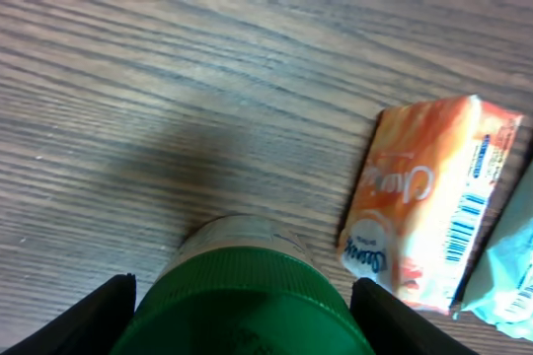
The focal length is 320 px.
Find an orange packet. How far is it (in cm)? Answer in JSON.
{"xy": [427, 197], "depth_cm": 10.8}
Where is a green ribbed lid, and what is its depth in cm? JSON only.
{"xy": [241, 311], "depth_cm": 6.5}
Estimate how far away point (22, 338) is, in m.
0.144
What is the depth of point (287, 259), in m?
0.084
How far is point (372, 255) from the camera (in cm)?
12.5
